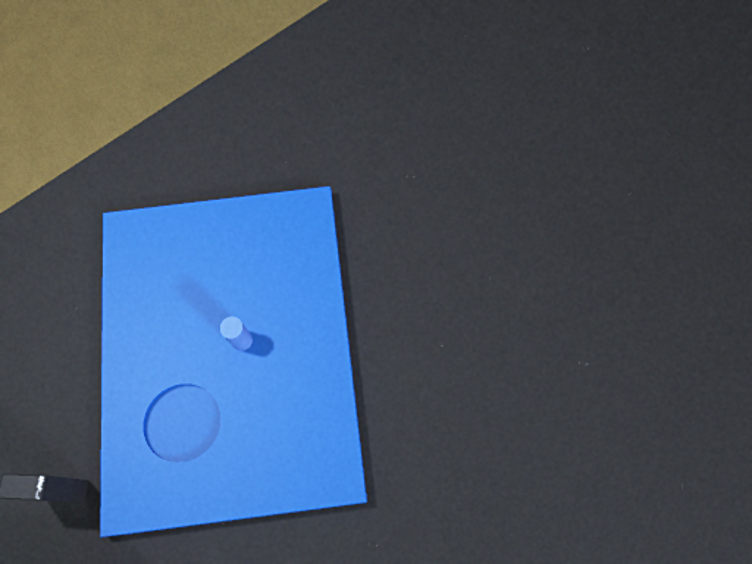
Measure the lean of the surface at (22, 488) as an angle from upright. 90°
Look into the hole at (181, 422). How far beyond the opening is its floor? 0.004 m
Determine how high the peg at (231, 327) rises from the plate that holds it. 0.032 m
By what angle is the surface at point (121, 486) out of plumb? 90°
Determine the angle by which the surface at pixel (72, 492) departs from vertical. 0°
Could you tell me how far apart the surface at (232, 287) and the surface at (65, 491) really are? 0.157 m
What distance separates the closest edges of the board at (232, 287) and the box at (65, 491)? 0.012 m
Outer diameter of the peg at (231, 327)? 0.014 m
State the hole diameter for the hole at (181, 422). 0.049 m
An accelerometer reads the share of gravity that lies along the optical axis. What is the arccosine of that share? 19°
